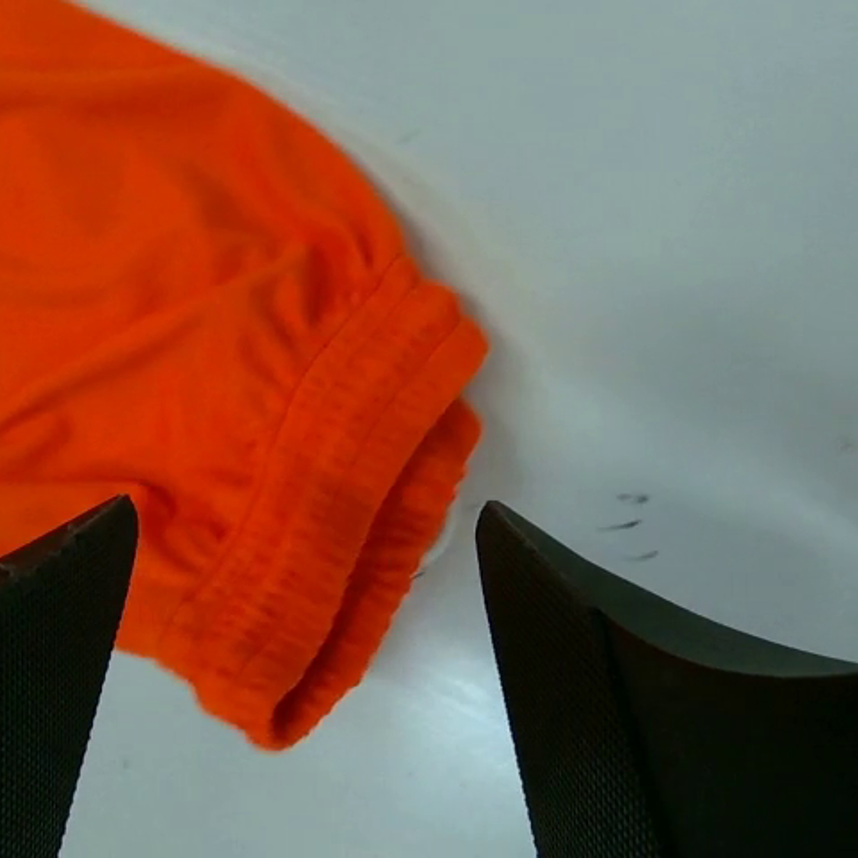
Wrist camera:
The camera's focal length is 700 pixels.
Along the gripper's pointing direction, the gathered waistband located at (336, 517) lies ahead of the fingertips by 0.046 metres.
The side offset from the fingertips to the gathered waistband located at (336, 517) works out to 0.007 metres right.
